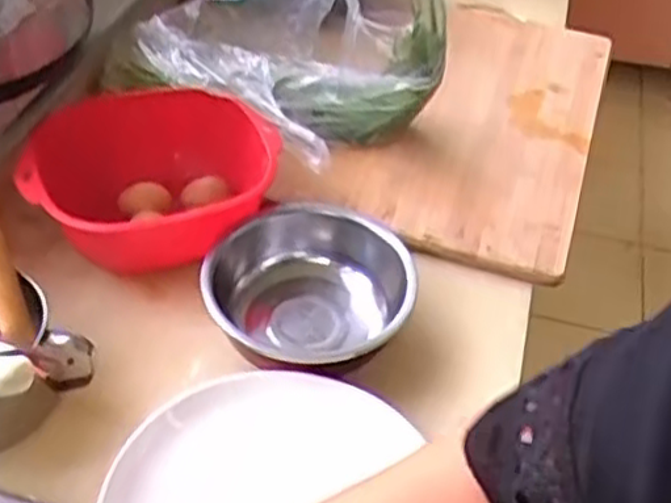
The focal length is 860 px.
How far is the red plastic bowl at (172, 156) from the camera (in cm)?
87.0
